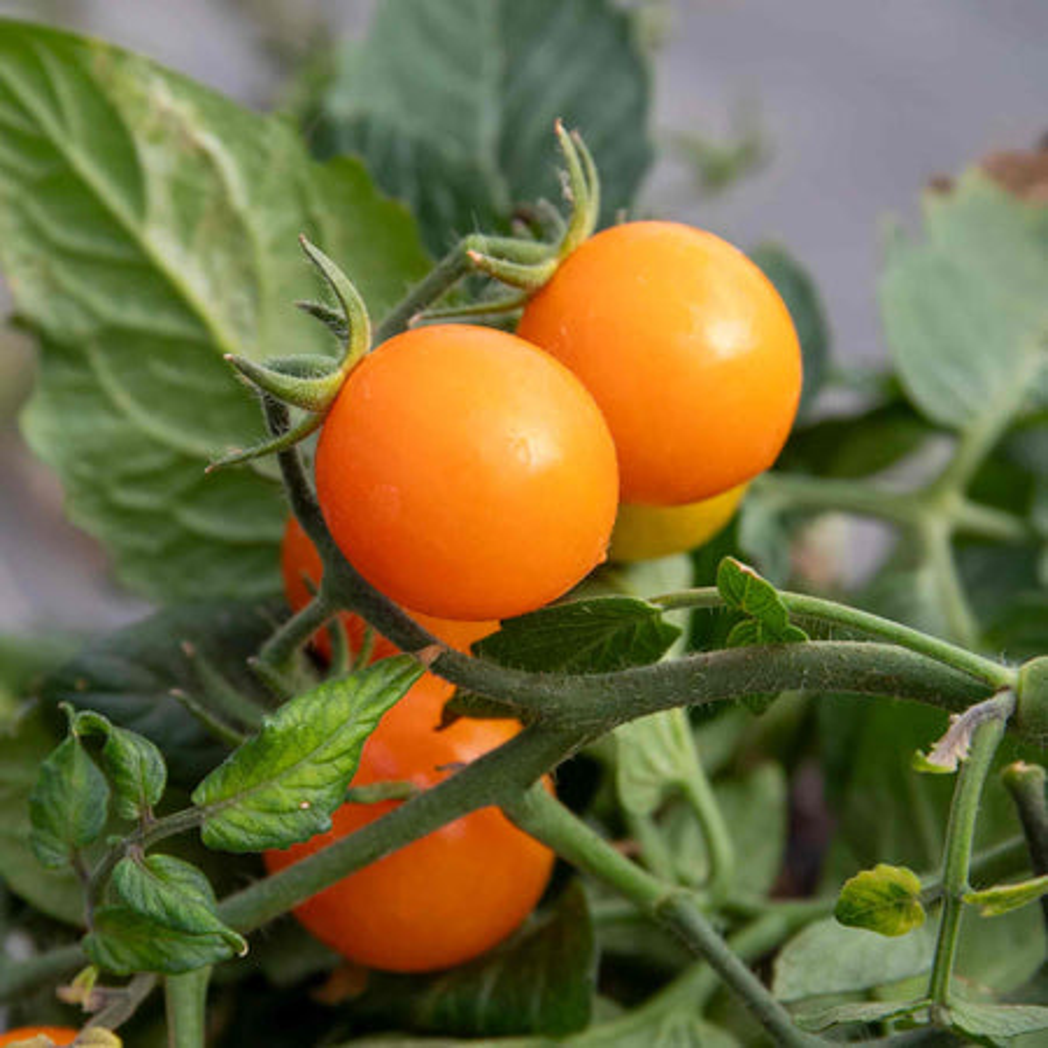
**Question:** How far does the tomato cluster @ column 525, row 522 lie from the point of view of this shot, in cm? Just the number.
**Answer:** 18.2

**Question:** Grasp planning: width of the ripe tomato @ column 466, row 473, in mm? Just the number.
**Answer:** 27

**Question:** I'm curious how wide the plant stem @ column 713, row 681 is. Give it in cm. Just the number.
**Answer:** 0.4

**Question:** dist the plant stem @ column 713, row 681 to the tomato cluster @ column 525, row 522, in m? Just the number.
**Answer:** 0.025

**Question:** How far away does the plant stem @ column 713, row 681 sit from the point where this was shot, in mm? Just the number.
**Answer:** 192

